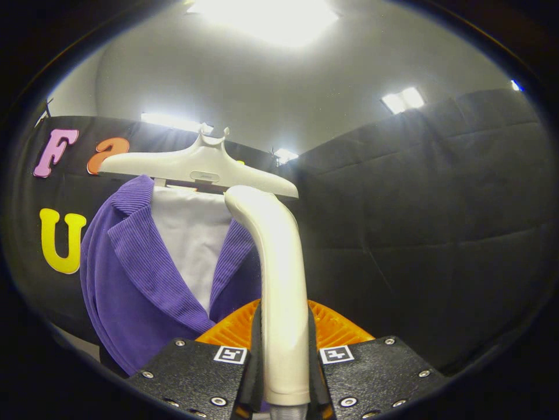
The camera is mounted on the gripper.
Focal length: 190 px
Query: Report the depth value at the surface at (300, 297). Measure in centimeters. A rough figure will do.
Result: 10 centimeters.
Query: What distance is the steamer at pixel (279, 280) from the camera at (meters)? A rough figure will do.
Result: It's about 0.11 meters away.
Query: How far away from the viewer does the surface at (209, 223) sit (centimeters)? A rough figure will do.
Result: 27 centimeters, roughly.
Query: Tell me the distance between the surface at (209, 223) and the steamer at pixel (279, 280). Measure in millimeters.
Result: Just about 194 millimeters.
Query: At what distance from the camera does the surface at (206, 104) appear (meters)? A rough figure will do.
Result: Its depth is about 1.68 meters.
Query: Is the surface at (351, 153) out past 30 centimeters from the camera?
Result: Yes.
